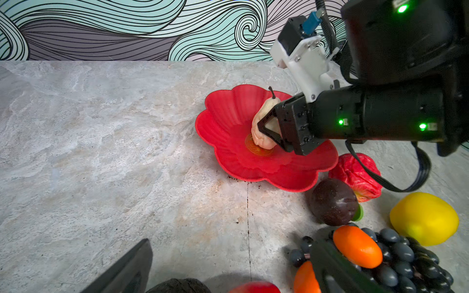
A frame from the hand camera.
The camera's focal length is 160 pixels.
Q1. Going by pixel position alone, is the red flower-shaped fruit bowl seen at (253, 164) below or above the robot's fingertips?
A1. Above

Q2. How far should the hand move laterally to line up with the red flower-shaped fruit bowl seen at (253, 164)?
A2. Right 4.3 centimeters

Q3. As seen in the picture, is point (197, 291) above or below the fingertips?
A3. Below

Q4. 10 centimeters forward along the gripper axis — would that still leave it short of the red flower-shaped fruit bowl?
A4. Yes

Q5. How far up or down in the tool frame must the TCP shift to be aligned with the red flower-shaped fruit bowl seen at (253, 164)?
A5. Down 6.7 centimeters

